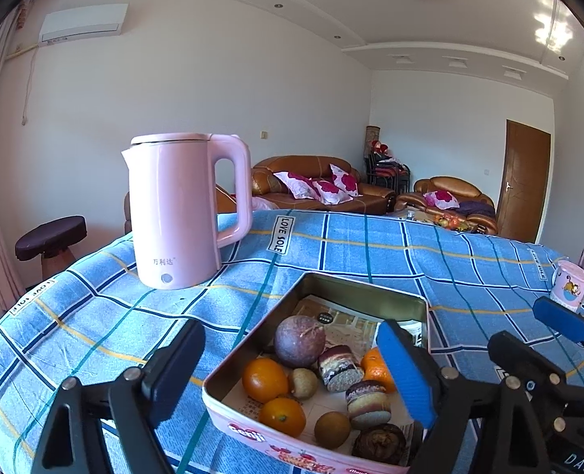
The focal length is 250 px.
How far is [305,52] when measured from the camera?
2.737 meters

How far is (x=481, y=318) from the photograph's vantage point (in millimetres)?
265

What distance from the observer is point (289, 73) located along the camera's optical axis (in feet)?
8.765

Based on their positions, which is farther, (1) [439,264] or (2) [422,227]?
(2) [422,227]

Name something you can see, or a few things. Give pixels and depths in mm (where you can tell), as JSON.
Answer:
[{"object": "dark stool", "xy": [50, 238]}, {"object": "pink electric kettle", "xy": [180, 210], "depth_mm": 307}, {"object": "dark muffin", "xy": [380, 444], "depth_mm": 109}, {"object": "pink tin box", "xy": [297, 452], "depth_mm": 105}, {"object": "purple passion fruit", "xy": [299, 341], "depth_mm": 188}]

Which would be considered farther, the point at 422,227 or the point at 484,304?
the point at 422,227

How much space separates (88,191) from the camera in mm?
1493

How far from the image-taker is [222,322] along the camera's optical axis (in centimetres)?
26.1

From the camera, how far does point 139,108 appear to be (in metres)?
1.625

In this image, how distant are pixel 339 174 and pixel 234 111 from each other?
5.108ft

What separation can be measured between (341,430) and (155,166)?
0.341m

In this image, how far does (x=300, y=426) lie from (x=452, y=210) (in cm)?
351.9

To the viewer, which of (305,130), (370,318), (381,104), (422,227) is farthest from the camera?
(381,104)

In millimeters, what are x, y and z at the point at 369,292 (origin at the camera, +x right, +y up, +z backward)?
(90, -63, -273)

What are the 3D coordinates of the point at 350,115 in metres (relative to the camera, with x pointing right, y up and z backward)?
(0.984, 2.068, -3.748)

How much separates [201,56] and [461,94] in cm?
393.9

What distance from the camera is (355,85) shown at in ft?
12.018

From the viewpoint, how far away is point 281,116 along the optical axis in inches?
109.78
